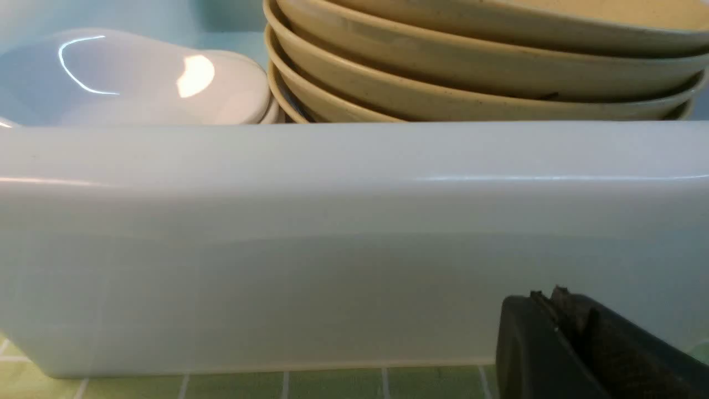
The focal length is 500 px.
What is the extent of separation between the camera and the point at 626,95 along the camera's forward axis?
0.645 ft

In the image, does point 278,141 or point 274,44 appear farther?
point 274,44

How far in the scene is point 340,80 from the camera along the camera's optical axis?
209mm

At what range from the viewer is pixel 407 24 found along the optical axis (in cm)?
18.8

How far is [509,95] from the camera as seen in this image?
195mm

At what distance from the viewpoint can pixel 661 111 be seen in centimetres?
20.6

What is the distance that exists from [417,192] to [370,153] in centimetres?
1.8

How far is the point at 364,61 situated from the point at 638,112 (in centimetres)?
11.1

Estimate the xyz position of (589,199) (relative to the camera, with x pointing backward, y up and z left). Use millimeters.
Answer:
(-136, 2, -63)

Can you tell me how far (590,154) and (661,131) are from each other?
28 mm

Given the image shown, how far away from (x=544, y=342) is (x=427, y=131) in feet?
0.243

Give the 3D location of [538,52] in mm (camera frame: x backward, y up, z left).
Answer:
(-179, 55, -65)

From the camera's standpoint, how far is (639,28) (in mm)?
178

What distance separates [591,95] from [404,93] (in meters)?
0.071

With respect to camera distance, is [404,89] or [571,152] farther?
[404,89]

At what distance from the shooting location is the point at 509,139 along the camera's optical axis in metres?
0.146

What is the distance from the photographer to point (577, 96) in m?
0.192

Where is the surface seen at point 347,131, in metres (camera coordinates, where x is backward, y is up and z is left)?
(-0.148, 0.022, 0.003)

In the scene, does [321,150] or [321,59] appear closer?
[321,150]

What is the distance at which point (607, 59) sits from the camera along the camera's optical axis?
180 mm
